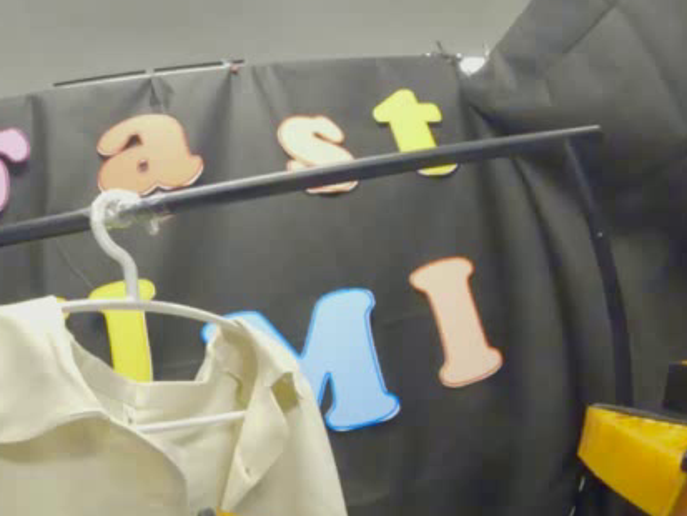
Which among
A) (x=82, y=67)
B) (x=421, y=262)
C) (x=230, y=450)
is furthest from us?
(x=82, y=67)

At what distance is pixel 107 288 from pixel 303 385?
652 mm

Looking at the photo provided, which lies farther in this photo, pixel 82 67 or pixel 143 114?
pixel 82 67

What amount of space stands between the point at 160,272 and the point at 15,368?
0.794m

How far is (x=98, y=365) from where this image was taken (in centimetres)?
32.7

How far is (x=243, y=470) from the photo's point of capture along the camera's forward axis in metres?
0.375

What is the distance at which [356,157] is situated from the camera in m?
1.204

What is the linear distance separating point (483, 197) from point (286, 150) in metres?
0.468

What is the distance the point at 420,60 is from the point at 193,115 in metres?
0.634

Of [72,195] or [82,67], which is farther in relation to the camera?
[82,67]

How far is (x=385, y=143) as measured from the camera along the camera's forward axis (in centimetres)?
122.3

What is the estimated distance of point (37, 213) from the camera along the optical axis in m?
0.983

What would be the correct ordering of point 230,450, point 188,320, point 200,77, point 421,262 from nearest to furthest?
point 230,450
point 188,320
point 421,262
point 200,77

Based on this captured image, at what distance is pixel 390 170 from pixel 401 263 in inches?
25.87

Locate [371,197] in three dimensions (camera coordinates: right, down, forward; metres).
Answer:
(0.066, -0.143, 1.161)

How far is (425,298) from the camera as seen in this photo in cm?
107.9

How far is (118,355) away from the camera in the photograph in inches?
34.55

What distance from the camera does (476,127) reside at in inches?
49.72

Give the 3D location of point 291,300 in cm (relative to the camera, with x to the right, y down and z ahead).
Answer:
(-10.0, 9.2, 104.0)

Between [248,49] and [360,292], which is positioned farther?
[248,49]

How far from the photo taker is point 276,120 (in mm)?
1227

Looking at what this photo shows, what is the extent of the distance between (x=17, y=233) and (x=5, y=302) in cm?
65.9

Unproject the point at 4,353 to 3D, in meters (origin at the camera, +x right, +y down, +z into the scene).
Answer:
(-0.183, 0.063, 0.244)
